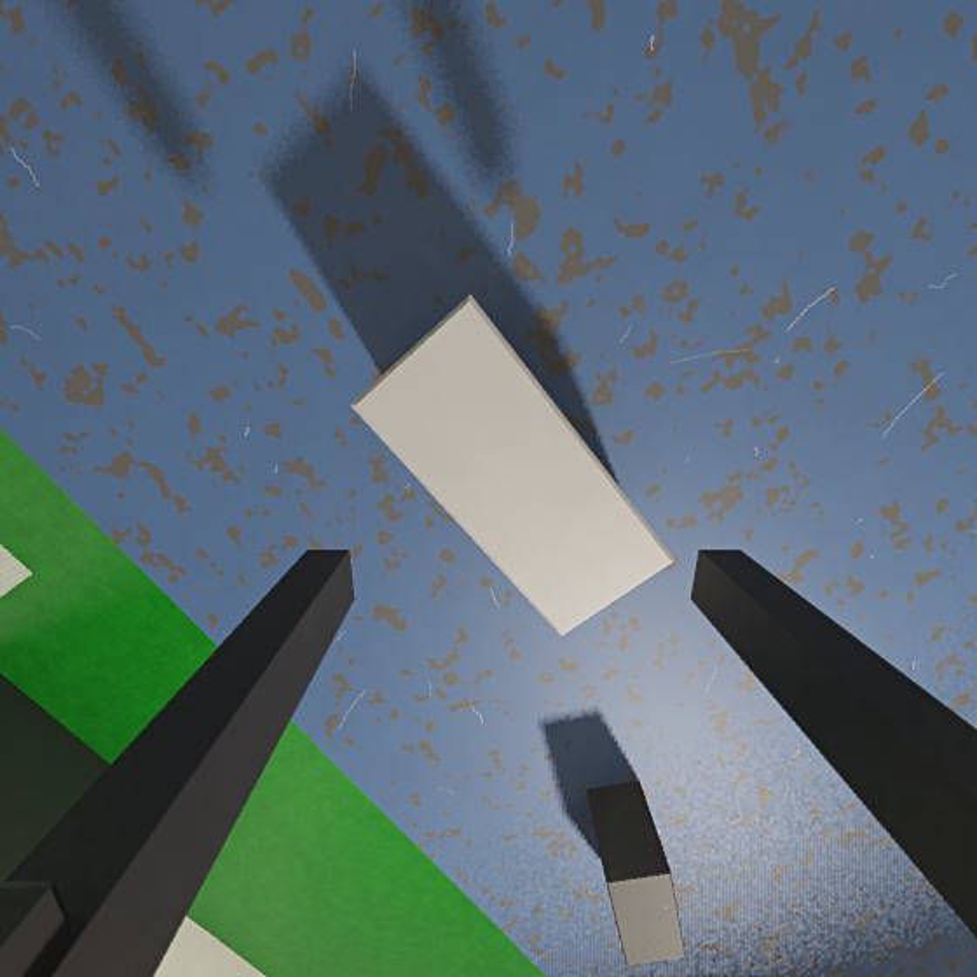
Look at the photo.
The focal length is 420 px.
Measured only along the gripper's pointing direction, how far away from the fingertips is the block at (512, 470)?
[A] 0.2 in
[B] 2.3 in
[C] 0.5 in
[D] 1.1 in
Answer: D
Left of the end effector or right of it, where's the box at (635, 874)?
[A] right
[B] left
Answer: A
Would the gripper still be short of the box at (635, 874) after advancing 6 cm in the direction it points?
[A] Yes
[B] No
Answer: B
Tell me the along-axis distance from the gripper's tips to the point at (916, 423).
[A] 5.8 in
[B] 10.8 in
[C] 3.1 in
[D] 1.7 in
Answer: C
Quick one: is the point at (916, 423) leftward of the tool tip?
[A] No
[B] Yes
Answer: A
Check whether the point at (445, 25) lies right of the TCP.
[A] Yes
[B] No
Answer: B
